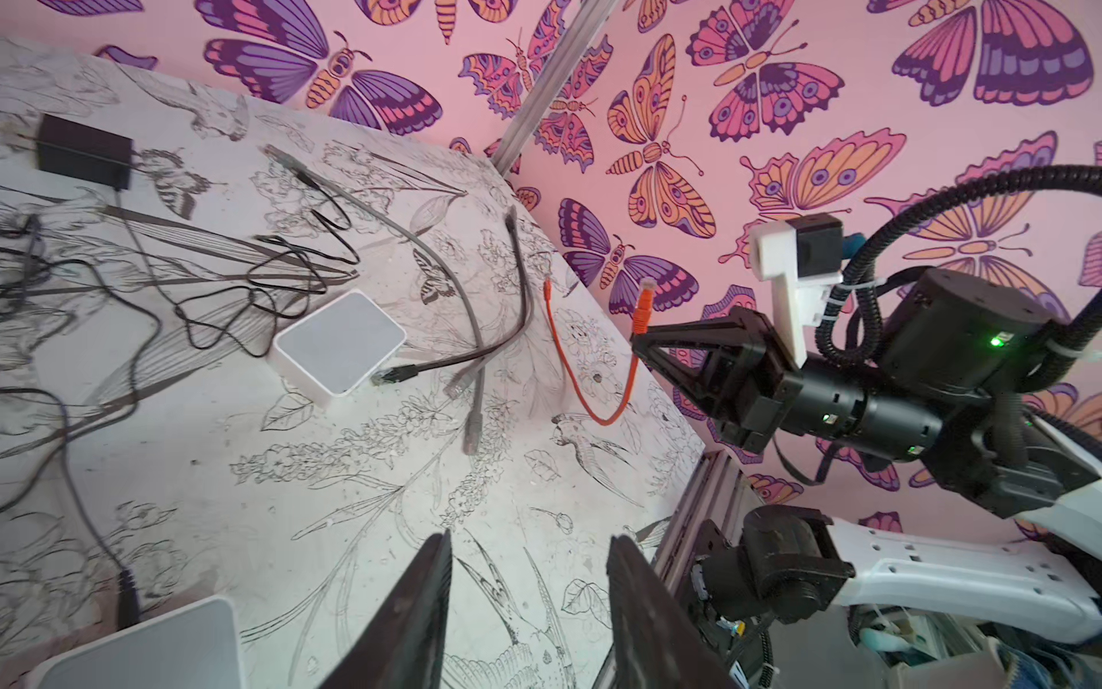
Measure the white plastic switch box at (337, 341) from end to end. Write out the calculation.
True size ≈ 10.3 cm
Edges: (291, 384), (377, 306)
Apparent size = sqrt((377 - 291)^2 + (384 - 306)^2) = 116 px
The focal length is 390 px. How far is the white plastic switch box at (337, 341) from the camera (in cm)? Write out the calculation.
Depth = focal length * true size / apparent size = 390 * 10.3 / 116 = 34.6 cm
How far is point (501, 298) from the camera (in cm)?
56.9
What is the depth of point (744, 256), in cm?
64.9
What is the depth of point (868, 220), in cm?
55.2
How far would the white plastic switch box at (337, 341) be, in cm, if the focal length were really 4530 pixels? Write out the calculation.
Depth = focal length * true size / apparent size = 4530 * 10.3 / 116 = 402.2 cm
